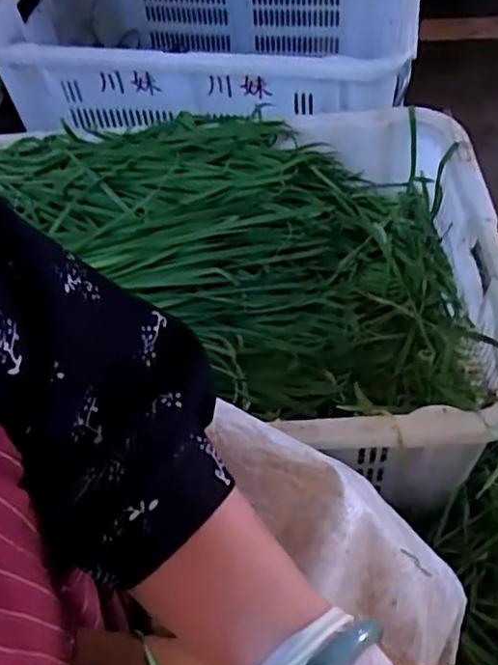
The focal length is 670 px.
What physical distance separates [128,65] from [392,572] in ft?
2.797

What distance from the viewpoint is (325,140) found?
87.1cm

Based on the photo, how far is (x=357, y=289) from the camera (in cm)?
81.1

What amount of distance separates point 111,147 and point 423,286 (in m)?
0.421

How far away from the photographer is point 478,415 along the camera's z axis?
563mm

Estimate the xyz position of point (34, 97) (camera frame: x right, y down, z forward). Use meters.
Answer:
(-0.343, -0.375, 1.100)

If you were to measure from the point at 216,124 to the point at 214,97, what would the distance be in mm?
193

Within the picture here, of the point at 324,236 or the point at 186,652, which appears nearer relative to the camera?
the point at 186,652

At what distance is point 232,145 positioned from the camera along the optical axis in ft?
2.759

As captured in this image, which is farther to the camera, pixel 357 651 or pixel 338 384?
pixel 338 384

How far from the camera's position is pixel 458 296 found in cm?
79.6

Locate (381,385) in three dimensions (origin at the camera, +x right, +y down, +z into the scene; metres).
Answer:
(0.139, 0.055, 0.687)

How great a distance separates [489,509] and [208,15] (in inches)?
42.82

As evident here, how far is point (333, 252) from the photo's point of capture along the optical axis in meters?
0.819

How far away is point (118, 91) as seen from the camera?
1047 millimetres

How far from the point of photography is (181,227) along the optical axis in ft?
2.525

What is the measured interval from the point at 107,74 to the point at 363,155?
421mm

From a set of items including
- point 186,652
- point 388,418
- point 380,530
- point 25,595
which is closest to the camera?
point 25,595

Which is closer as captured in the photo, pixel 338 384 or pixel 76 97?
pixel 338 384

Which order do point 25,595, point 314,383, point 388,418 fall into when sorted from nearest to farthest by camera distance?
point 25,595 → point 388,418 → point 314,383

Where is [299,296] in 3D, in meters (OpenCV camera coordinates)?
(0.058, -0.040, 0.755)

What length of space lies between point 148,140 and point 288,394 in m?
0.384

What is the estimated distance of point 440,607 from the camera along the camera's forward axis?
1.527 ft
